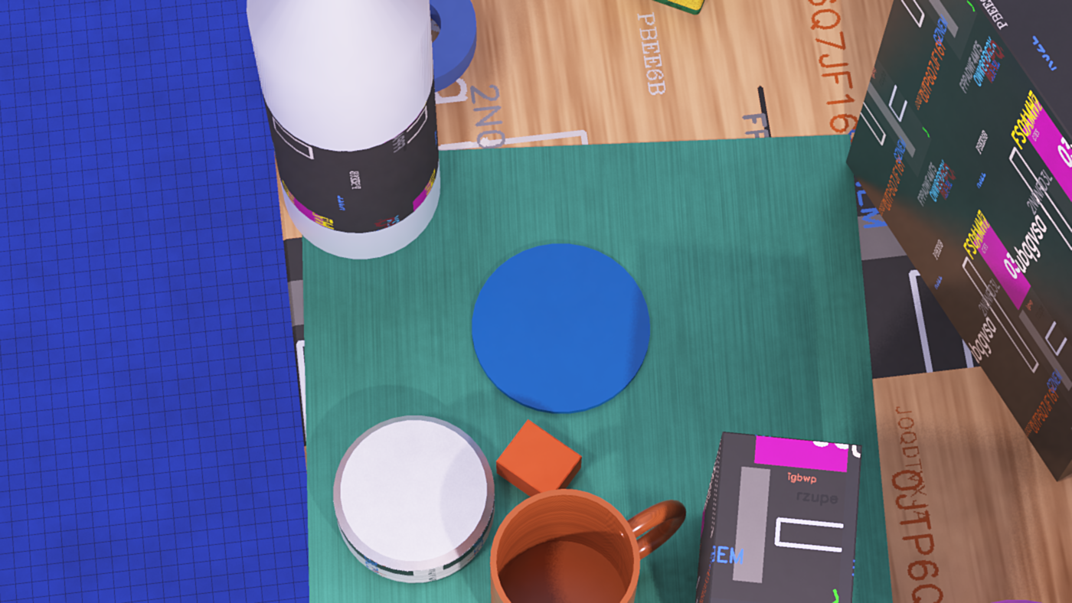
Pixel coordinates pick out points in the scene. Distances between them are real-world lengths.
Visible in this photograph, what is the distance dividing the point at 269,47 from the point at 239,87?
120.2cm

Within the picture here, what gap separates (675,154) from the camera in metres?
1.58

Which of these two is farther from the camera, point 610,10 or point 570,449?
point 610,10

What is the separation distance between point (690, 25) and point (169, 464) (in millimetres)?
947

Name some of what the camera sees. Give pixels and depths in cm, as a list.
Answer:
- block [537, 461]: 149.2 cm
- can [414, 499]: 147.3 cm

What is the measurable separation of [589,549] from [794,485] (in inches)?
6.94

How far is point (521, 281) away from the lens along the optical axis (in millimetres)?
1548

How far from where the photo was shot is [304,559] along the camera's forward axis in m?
2.38

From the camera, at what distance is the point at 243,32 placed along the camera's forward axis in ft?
8.36

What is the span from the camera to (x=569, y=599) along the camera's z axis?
1487 millimetres

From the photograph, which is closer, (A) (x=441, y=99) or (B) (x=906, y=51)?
(B) (x=906, y=51)

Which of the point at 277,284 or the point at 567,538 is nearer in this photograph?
the point at 567,538

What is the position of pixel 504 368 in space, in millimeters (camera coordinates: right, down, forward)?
(-17, 37, 1530)

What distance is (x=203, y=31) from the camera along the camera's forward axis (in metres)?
2.55

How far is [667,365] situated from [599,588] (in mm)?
132

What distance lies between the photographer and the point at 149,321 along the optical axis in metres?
2.45

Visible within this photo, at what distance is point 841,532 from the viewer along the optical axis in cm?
134.8

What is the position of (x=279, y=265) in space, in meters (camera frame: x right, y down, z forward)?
(-0.226, -0.032, 2.472)
